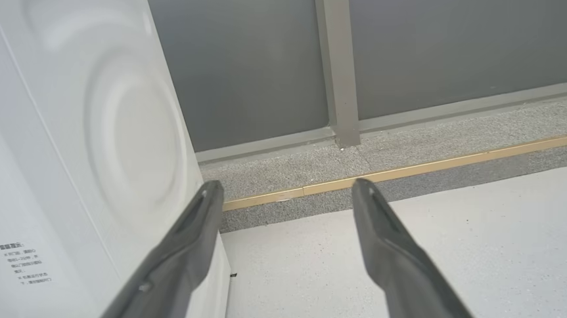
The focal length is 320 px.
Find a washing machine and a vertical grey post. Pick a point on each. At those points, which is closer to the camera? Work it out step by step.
Washing machine: at (37, 180), depth ~ 28.2 cm
Vertical grey post: at (332, 42), depth ~ 114.0 cm
Comparison: 28.2 < 114.0
Closer to the camera: washing machine
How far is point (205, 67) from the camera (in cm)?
123.7
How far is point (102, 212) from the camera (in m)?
0.370
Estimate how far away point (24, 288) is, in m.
0.311
